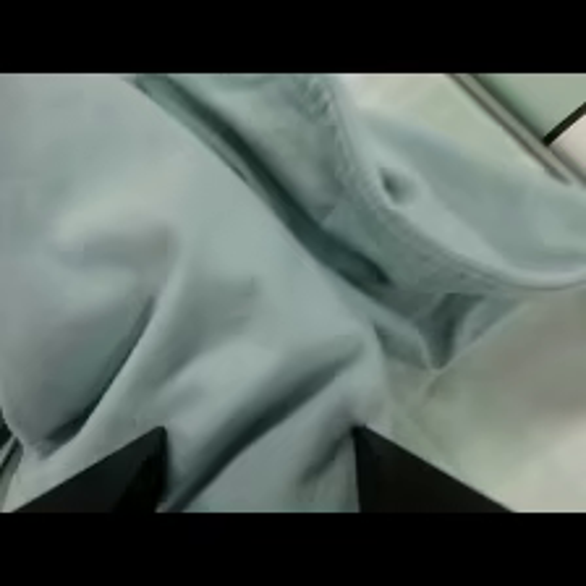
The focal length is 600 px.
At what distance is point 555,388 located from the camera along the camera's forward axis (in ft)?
0.740

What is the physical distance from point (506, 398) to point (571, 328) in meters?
0.035

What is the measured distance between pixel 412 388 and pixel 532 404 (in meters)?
0.044

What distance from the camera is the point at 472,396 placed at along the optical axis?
0.233 meters

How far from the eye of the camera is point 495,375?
231 millimetres

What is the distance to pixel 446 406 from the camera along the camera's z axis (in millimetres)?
234

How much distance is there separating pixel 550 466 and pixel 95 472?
0.167 m

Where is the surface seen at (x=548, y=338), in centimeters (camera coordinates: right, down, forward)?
(11.1, 0.5, 22.7)

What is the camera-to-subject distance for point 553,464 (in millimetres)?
224

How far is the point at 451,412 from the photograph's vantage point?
0.234 meters

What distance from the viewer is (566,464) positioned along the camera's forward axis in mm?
223

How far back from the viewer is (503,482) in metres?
0.226

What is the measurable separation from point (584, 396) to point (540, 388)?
0.049ft

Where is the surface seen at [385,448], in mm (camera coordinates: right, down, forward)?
(38, 35, 172)

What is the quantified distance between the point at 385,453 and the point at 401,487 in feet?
0.057

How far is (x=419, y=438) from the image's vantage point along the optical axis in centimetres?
23.8

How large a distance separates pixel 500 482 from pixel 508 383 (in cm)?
3.8

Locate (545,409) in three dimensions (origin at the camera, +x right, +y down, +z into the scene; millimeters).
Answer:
(109, 32, 226)
